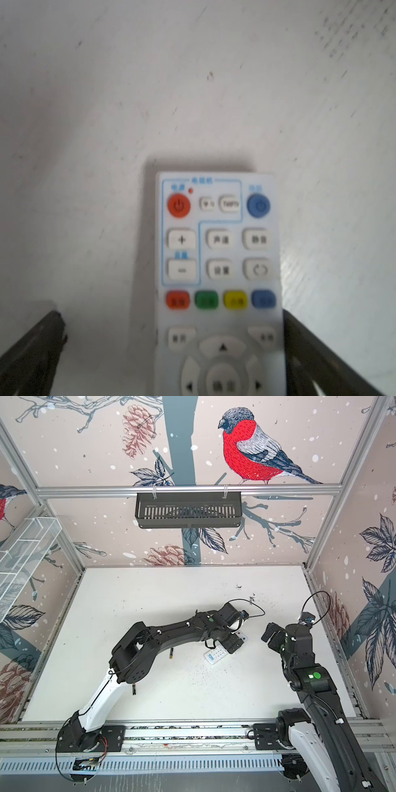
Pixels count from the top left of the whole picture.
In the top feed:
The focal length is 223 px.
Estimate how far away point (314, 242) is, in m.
0.10
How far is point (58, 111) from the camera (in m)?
0.10
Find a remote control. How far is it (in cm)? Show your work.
Location: (219, 256)
Edge pixels: (155, 283), (281, 283)
Size in the image = 281 - 155 = 126 px
Actual size: about 4.8 cm
Depth = focal length * actual size / size in the image = 223 * 4.8 / 126 = 8.5 cm
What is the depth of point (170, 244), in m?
0.08
